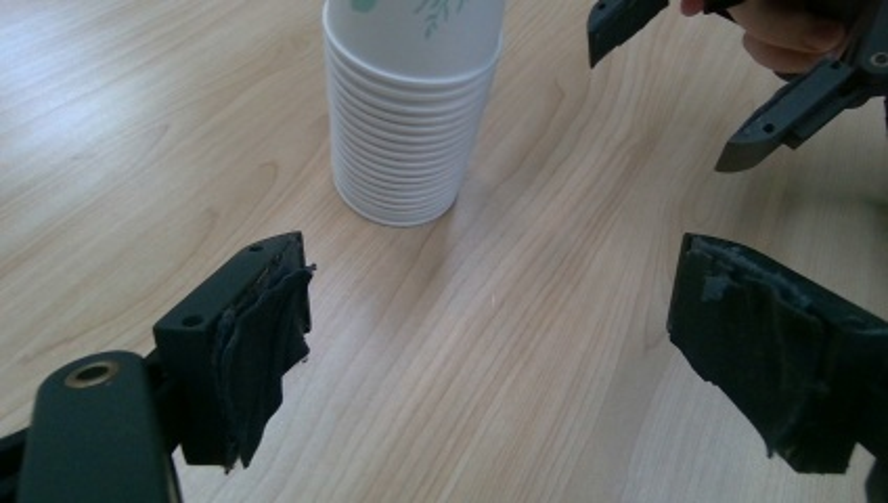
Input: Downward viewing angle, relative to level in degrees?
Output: About 59°.
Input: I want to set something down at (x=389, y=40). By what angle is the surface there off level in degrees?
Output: About 85°.
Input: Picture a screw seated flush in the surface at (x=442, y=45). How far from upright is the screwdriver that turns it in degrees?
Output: About 82°.
